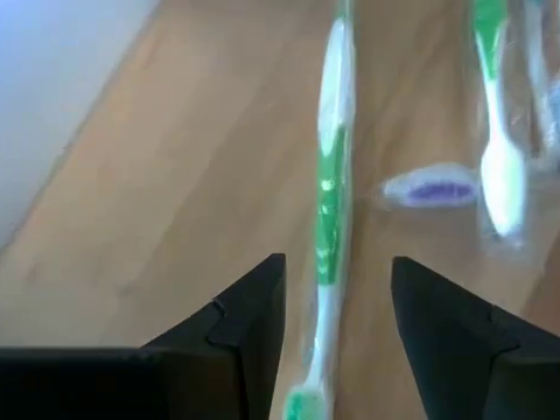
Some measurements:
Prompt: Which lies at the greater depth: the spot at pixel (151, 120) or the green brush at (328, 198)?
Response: The spot at pixel (151, 120), by depth.

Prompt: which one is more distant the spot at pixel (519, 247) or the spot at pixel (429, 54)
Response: It would be the spot at pixel (429, 54).

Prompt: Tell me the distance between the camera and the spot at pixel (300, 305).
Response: Close to 14.2cm.

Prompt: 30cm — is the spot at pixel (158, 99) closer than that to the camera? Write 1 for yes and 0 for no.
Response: 1

